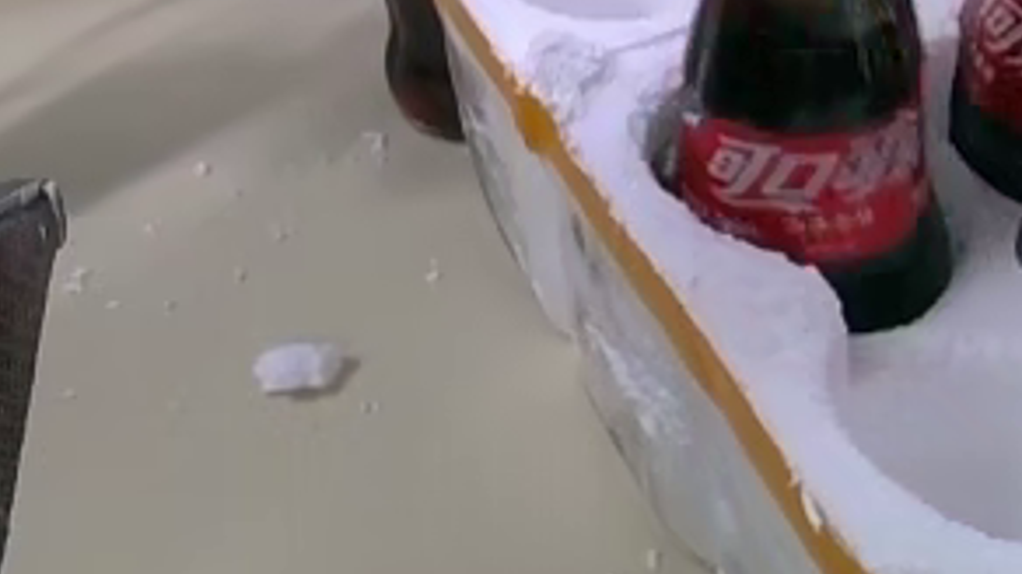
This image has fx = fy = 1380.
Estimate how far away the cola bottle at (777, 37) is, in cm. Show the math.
Real size ≈ 4.3 cm
Edges: (689, 50), (914, 19)
Apparent size = √((914 - 689)² + (50 - 19)²) = 227 px
Depth = focal length · real size / apparent size = 1380 · 4.3 / 227 = 26.1 cm
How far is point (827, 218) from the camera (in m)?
0.276
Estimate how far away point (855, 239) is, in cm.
27.9
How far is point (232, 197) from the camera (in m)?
0.459
